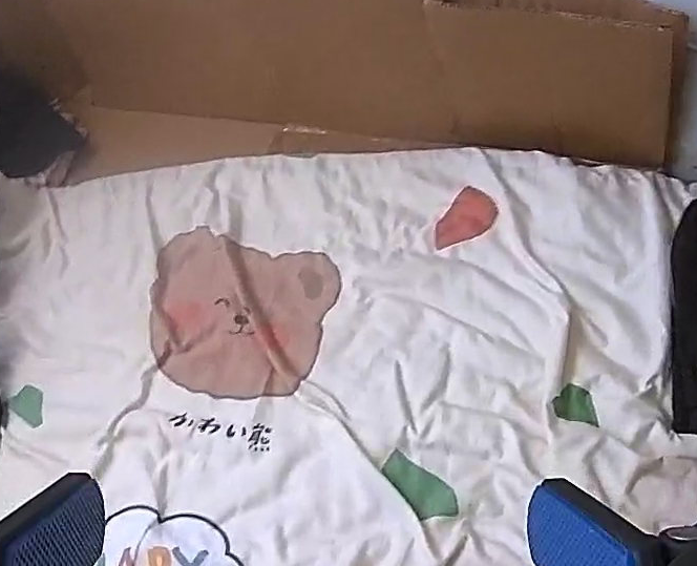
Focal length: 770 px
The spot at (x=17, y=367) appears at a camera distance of 782 mm.
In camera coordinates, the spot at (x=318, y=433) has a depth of 680 mm.
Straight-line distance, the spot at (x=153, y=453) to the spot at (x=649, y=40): 577 mm.
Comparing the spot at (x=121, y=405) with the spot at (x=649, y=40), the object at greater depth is the spot at (x=121, y=405).
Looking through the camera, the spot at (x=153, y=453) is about 696 mm away.
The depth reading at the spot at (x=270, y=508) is 645 mm.
